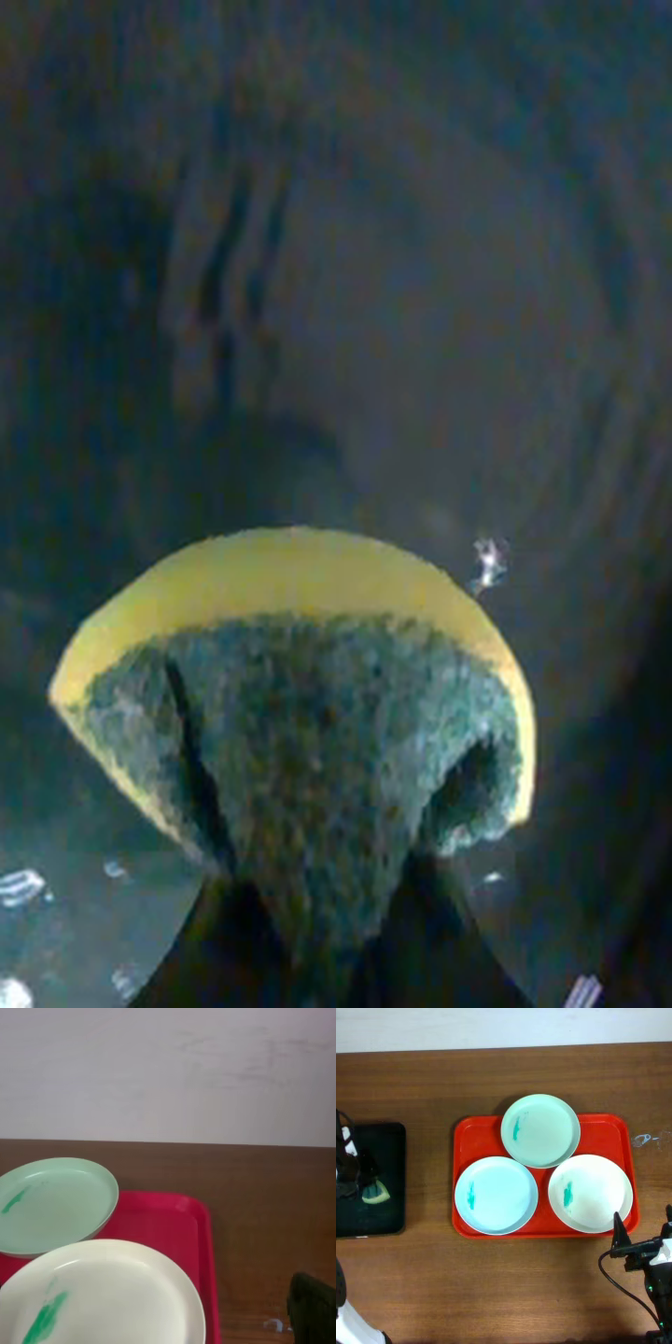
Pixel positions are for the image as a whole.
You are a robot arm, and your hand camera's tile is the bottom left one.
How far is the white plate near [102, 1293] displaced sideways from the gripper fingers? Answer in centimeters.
About 3.9 centimeters to the left.

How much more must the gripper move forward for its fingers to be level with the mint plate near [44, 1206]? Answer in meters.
The mint plate near [44, 1206] is 0.286 meters ahead.

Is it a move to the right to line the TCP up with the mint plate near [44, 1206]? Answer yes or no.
no

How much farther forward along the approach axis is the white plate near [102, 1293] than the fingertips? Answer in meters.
It's 0.148 meters.

